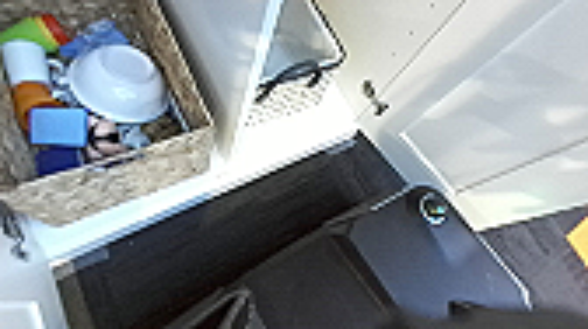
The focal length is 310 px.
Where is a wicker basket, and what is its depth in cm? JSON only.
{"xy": [61, 197], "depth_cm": 48.0}
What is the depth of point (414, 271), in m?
0.542
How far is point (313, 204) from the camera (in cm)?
84.6
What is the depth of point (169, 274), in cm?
68.7
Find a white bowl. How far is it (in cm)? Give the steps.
Pixel: (113, 82)
Edge pixels: (117, 47), (117, 120)
Size in the image = 120 − 47 = 73 px
Actual size ≈ 14.0 cm
Depth = focal length × actual size / size in the image = 310 × 14.0 / 73 = 59.5 cm
